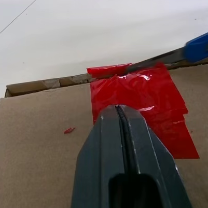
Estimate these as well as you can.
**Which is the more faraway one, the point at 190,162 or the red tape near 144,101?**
the red tape near 144,101

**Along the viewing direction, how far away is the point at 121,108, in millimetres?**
approx. 89 mm

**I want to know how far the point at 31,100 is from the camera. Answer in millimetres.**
approx. 117 mm

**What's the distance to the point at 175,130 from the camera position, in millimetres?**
approx. 99 mm

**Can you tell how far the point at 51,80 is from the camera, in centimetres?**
approx. 12.6 cm

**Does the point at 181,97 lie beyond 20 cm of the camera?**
no

